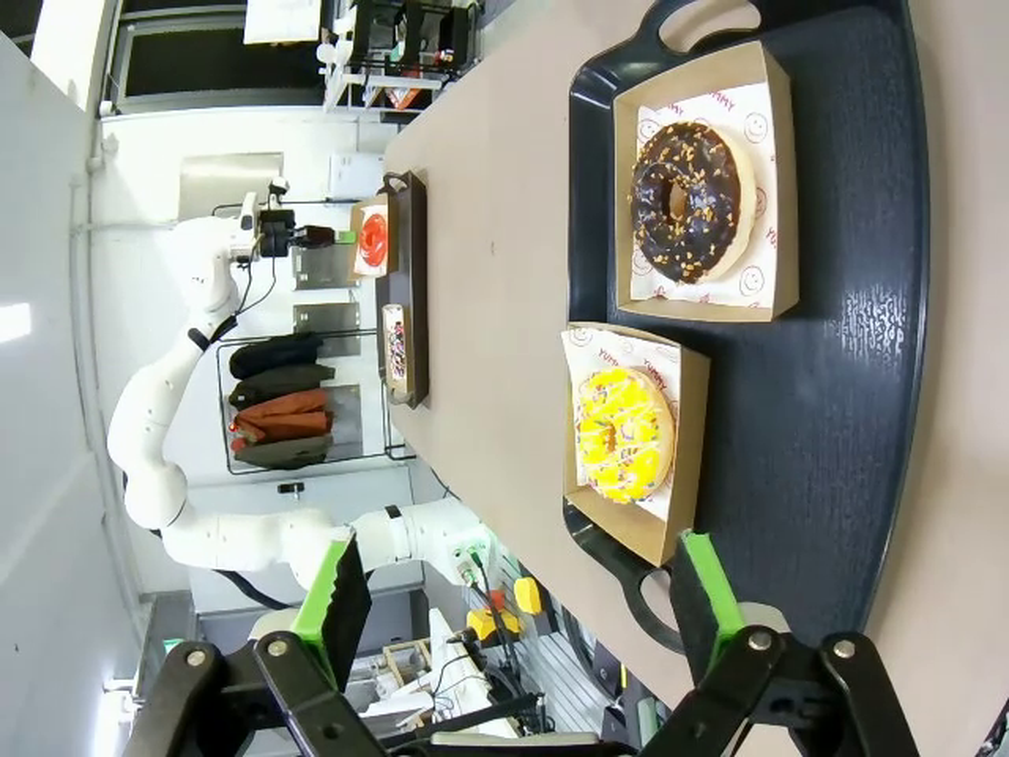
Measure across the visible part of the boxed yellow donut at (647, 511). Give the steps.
True size: about 15.0 cm
Opposite edges: (621, 543), (637, 329)
Apparent size = sqrt((637 - 621)^2 + (543 - 329)^2) = 215 px
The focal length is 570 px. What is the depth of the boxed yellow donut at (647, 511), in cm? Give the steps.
Depth = focal length * true size / apparent size = 570 * 15.0 / 215 = 39.8 cm
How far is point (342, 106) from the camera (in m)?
3.61
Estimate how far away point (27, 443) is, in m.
2.24
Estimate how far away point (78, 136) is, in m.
2.79
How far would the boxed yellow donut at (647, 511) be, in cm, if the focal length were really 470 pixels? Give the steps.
Depth = focal length * true size / apparent size = 470 * 15.0 / 215 = 32.8 cm
